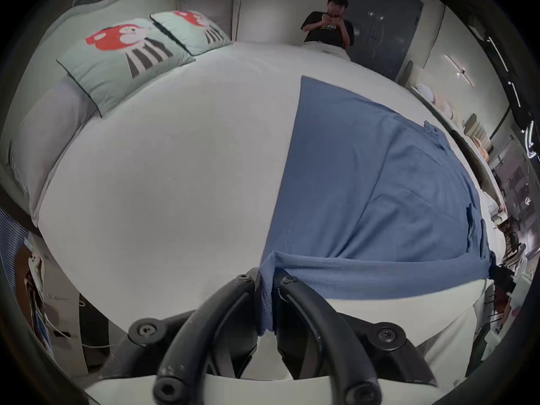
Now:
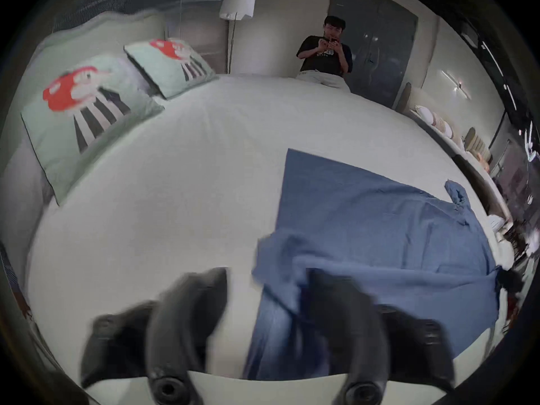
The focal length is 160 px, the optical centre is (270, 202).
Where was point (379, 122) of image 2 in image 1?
[372, 81]
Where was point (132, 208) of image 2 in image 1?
[200, 95]
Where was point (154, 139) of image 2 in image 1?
[201, 72]
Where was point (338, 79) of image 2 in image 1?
[340, 50]
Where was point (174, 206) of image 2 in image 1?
[236, 92]
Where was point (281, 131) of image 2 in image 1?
[296, 71]
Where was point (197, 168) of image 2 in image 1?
[246, 80]
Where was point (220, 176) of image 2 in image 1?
[263, 83]
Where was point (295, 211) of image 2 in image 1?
[311, 98]
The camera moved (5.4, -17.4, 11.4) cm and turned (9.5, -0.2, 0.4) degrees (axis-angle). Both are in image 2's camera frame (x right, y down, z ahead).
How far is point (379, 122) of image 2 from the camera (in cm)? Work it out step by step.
In image 1: (372, 81)
Lens distortion: too large to triangulate
Depth by eye ≈ 48.8 cm
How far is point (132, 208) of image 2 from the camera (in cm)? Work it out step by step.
In image 1: (200, 95)
Lens distortion: too large to triangulate
Depth by eye ≈ 16.9 cm
